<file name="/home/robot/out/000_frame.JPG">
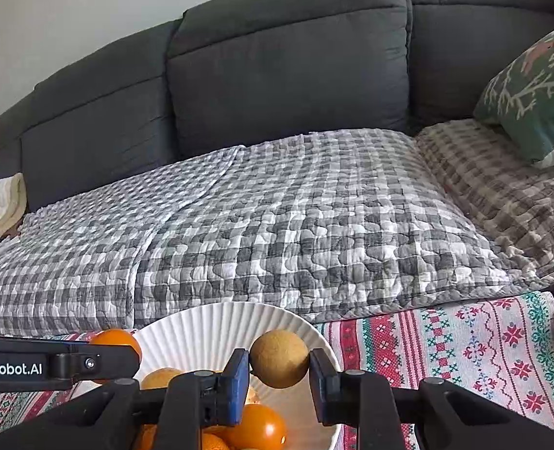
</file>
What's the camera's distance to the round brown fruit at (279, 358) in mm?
128mm

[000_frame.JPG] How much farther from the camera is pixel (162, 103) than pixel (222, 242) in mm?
505mm

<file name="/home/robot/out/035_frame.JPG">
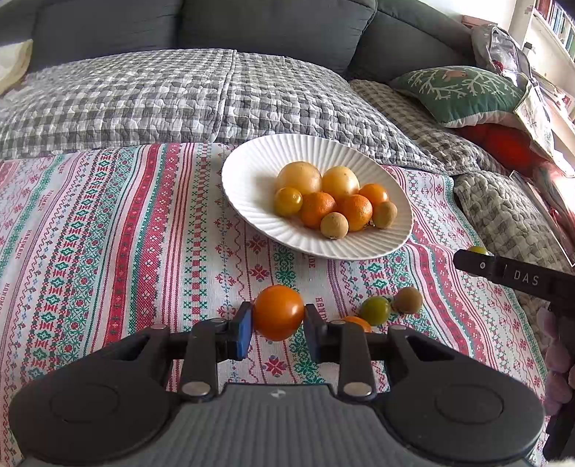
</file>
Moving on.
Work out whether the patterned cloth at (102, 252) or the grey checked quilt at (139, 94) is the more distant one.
the grey checked quilt

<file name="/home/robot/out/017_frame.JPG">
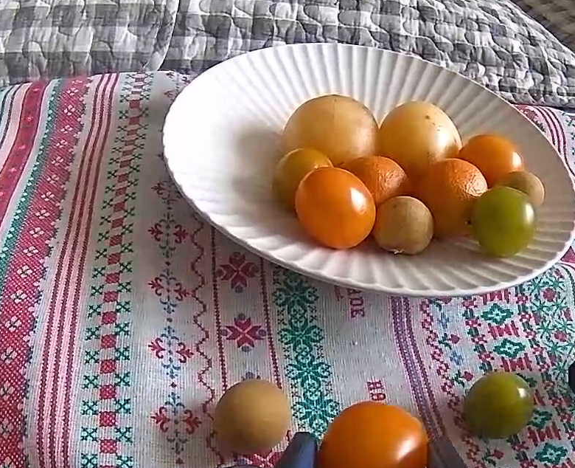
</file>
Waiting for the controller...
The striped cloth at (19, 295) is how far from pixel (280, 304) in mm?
115mm

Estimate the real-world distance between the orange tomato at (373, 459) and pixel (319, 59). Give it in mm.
268mm

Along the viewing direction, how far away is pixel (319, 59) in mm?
339mm

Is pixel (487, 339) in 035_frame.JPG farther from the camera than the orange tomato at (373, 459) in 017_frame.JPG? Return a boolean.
true

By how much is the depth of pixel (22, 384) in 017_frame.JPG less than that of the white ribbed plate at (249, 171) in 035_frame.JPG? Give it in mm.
114mm

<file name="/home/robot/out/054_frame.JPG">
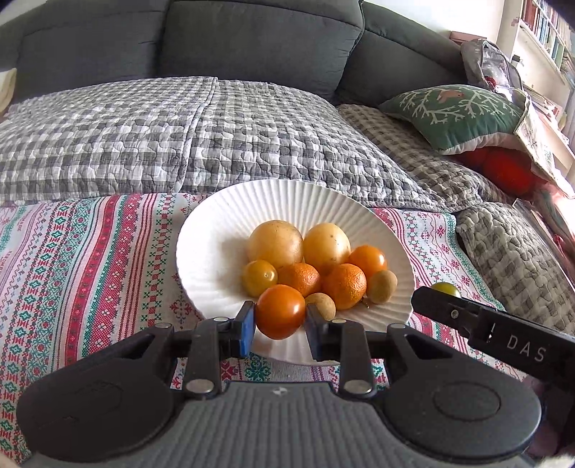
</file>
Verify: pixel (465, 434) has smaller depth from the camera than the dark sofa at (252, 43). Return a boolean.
true

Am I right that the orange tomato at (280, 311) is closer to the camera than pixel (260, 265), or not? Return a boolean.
true

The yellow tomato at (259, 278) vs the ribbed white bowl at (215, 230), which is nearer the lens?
the yellow tomato

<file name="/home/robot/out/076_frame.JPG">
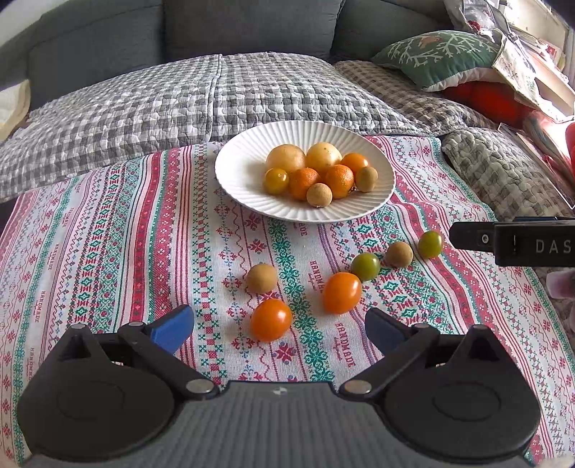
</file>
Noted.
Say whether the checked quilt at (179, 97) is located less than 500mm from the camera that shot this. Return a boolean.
true

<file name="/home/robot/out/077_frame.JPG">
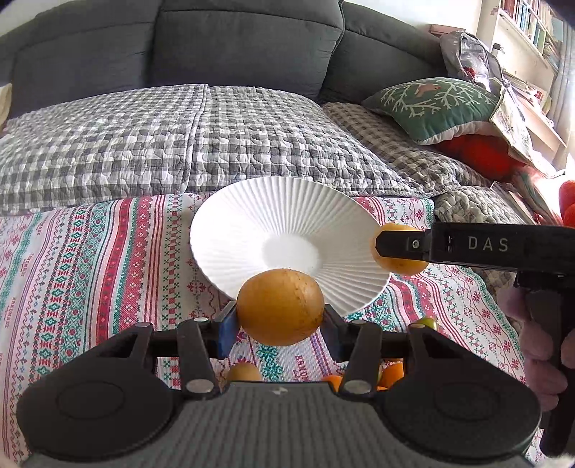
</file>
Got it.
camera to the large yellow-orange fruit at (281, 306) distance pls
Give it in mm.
124mm

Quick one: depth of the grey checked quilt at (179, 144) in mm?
343mm

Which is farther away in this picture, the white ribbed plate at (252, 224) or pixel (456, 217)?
pixel (456, 217)

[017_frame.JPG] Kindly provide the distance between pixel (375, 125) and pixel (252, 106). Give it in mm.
74mm

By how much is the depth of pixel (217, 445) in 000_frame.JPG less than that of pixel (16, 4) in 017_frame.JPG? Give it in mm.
167mm

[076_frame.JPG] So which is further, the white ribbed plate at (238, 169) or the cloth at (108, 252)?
the white ribbed plate

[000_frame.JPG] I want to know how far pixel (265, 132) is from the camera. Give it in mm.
779mm

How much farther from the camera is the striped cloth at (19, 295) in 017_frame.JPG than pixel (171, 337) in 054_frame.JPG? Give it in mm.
126mm

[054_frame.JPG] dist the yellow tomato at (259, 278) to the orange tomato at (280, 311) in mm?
60mm

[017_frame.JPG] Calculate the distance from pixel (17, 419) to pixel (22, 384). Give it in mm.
14mm

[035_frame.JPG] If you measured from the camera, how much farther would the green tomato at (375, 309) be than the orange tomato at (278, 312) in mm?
76mm

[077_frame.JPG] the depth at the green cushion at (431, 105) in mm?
466mm

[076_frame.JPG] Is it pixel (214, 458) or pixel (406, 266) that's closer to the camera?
pixel (214, 458)

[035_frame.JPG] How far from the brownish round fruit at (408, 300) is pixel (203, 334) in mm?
204mm

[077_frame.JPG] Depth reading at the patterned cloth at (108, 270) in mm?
239mm

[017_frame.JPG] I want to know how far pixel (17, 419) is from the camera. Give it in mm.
177mm

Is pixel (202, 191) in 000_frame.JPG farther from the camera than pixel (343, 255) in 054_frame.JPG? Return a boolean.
true

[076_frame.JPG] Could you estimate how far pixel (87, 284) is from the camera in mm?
230mm

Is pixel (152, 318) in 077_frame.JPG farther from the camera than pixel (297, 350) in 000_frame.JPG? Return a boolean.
true

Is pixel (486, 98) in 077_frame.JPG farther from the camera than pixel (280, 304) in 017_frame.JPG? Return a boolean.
true

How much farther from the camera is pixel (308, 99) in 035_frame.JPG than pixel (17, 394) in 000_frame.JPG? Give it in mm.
126mm

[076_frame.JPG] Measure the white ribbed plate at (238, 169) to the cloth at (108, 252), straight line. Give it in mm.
181mm

